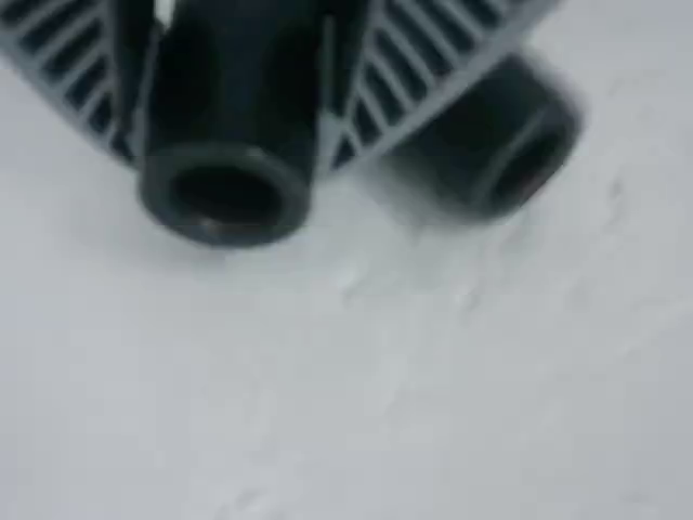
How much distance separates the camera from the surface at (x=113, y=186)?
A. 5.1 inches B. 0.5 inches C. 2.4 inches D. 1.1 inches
A
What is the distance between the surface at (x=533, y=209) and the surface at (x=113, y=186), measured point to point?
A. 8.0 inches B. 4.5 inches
B
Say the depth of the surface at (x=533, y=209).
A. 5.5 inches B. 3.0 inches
A
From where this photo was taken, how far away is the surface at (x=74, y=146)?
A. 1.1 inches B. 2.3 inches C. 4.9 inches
C
